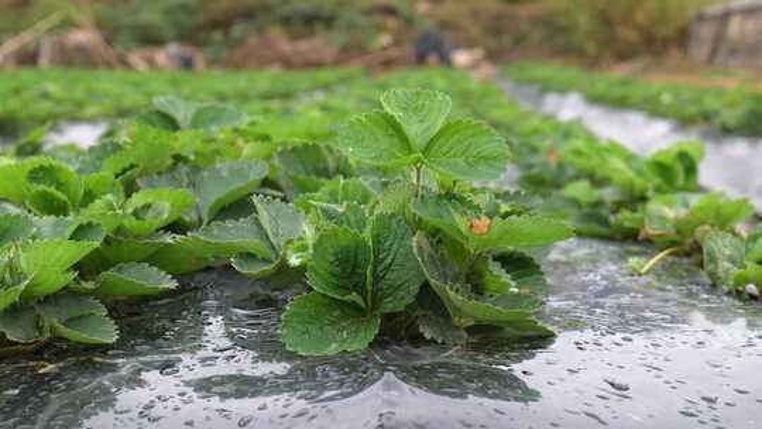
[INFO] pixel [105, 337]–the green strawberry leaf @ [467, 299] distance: 250 millimeters.
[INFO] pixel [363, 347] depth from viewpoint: 941 millimeters.
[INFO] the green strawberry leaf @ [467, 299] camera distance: 947 millimeters.
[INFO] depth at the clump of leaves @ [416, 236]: 958 millimeters.
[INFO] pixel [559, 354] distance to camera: 994 millimeters.
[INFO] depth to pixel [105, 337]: 972 millimeters.
